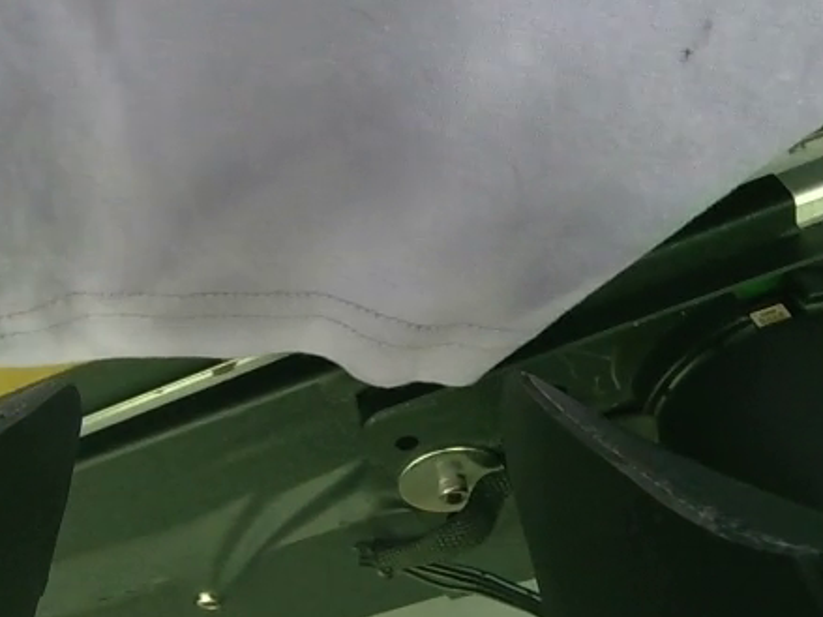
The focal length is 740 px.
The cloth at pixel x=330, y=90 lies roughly 6.0 cm from the fingertips.
